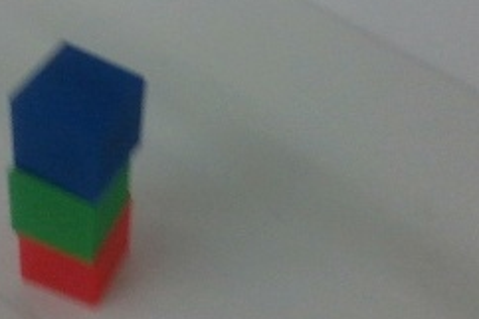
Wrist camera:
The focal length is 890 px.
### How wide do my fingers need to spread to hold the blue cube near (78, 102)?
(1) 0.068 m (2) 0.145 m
1

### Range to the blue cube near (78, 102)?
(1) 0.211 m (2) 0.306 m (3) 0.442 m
3

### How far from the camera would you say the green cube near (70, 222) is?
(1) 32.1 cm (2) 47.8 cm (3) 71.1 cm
2

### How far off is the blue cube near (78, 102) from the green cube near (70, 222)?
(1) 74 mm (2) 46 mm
1

